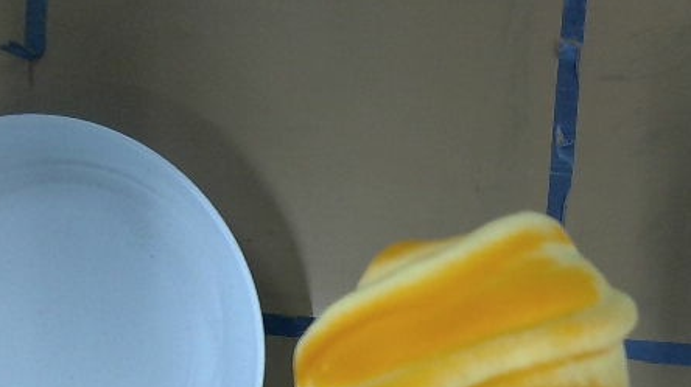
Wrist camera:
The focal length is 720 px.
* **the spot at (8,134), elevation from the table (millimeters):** 22
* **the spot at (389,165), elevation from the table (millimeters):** 0
